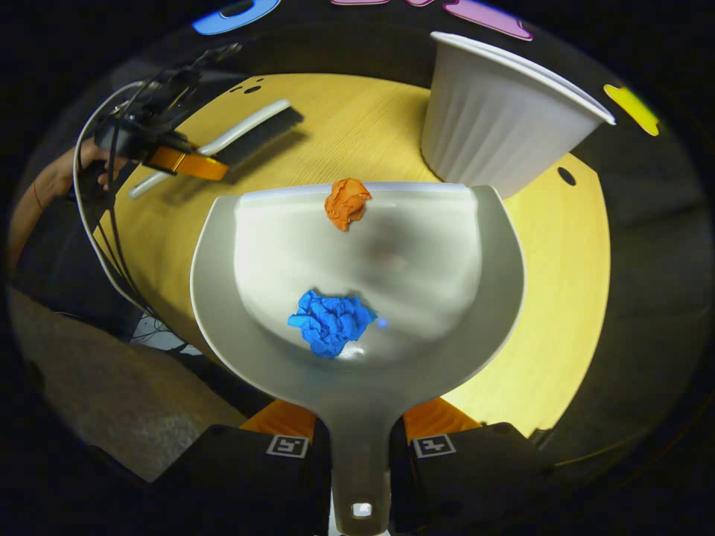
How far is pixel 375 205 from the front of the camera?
0.167m

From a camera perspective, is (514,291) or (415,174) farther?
(415,174)

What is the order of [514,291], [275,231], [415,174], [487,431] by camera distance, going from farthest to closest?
1. [415,174]
2. [275,231]
3. [514,291]
4. [487,431]

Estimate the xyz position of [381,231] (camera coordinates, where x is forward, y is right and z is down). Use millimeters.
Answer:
(166, 17, -30)

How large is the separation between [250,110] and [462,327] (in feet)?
1.504

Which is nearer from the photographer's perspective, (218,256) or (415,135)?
(218,256)

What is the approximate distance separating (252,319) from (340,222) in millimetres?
100

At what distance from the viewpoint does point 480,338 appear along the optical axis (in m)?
0.121

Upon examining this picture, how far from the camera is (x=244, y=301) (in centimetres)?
15.9

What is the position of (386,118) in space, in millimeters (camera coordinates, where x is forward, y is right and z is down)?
(259, 39, -227)

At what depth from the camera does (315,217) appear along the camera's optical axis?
6.66 inches

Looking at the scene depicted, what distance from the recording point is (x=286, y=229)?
0.558 feet

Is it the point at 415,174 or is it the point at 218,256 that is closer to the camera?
the point at 218,256

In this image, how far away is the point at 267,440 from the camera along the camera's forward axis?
0.199 feet

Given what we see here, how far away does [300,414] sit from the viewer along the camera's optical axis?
0.302 feet

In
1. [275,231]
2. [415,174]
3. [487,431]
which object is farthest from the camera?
[415,174]

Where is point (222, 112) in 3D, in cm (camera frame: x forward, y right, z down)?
(30.2, -25.6, -33.6)

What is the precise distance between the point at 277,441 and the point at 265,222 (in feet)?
0.530

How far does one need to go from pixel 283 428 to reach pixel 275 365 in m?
0.054

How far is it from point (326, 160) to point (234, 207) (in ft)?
0.430

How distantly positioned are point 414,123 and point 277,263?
0.876 ft

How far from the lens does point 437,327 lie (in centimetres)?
14.8

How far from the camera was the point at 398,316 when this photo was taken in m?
0.155
